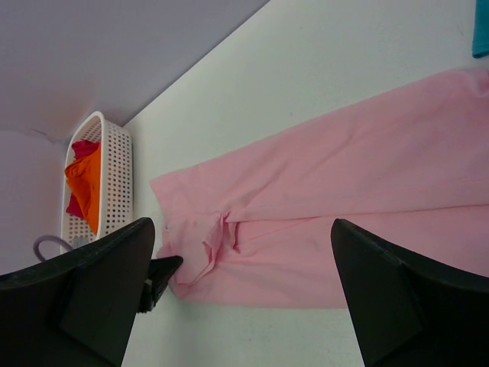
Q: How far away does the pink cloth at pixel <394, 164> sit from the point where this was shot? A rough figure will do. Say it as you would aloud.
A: Twelve inches.
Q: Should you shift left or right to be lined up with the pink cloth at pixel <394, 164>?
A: Right.
